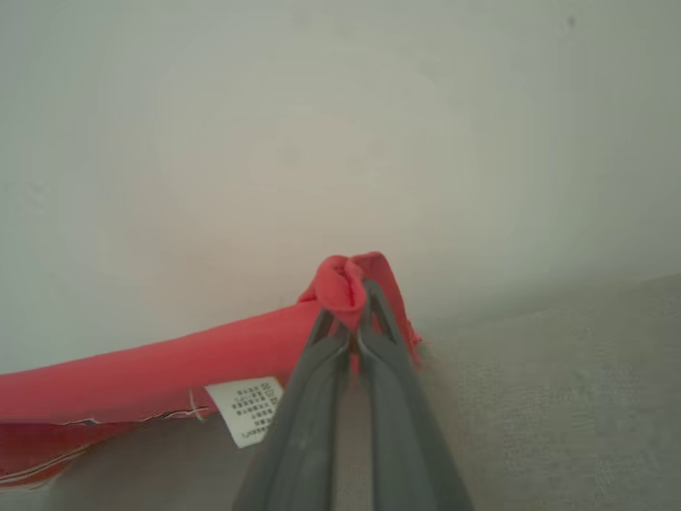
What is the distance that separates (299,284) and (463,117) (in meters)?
0.261

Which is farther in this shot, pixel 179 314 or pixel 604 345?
pixel 179 314

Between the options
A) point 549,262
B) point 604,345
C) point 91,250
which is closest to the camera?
point 604,345

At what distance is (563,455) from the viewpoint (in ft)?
0.616

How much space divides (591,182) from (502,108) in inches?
4.92

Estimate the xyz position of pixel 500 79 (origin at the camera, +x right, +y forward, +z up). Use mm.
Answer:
(146, 315, 160)

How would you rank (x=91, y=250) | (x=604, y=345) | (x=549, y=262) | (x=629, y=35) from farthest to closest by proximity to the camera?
(x=91, y=250)
(x=549, y=262)
(x=629, y=35)
(x=604, y=345)

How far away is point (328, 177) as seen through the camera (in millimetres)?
376

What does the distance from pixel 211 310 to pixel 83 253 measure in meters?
0.168

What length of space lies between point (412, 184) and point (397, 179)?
0.017 m

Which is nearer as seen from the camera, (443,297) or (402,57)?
(402,57)

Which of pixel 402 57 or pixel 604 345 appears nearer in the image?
pixel 604 345

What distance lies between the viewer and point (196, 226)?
0.419 m

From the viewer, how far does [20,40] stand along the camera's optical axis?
1.155 feet

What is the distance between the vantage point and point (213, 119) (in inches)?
14.34

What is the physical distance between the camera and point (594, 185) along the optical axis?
34.2 cm

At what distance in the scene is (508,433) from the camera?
21.4 cm

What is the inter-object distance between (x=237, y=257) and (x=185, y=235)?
0.064m

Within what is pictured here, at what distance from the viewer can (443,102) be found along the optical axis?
330mm

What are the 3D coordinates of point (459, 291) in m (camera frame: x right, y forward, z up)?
(0.147, 0.417, -0.044)

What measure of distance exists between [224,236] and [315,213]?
113 millimetres

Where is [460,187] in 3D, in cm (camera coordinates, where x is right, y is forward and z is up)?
(12.7, 36.2, 7.1)

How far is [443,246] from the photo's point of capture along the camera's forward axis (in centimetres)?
39.3
